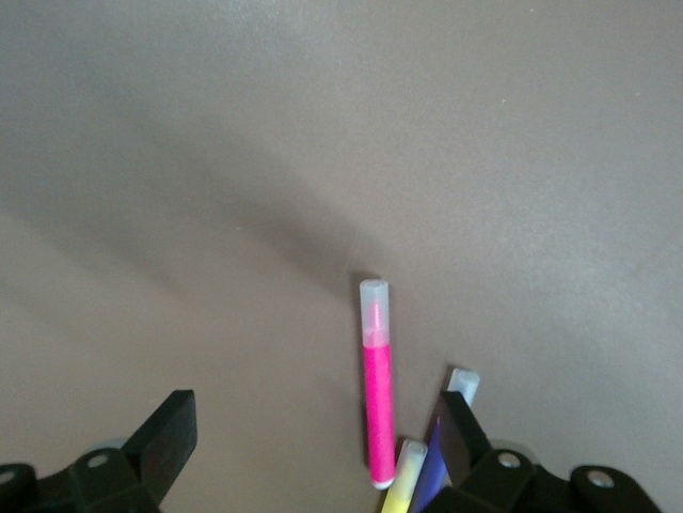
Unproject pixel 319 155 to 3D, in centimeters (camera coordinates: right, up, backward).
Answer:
(-1.3, 5.5, -21.6)

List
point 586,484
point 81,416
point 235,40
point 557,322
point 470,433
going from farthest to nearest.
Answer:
point 81,416 > point 557,322 > point 235,40 > point 470,433 > point 586,484

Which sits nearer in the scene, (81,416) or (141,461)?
(141,461)

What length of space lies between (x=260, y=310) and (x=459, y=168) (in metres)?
0.14

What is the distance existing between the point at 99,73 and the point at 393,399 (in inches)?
9.54

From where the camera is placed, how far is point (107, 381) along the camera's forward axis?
0.857ft

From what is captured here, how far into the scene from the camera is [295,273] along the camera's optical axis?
0.23 metres

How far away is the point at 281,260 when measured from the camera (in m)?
0.23

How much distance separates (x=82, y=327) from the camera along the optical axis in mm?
252

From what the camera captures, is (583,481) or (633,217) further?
(633,217)

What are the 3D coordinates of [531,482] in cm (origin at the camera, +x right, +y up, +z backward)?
(4.5, -5.3, -9.8)

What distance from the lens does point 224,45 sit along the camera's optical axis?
0.20m

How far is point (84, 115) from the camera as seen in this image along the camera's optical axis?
21.8cm

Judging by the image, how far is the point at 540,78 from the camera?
198 mm

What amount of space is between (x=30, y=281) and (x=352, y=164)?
20.5 cm

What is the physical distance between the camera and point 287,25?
0.20 m

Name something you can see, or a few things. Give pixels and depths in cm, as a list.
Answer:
- pink marker (377, 397): 23.8 cm

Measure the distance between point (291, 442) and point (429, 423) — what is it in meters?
0.09
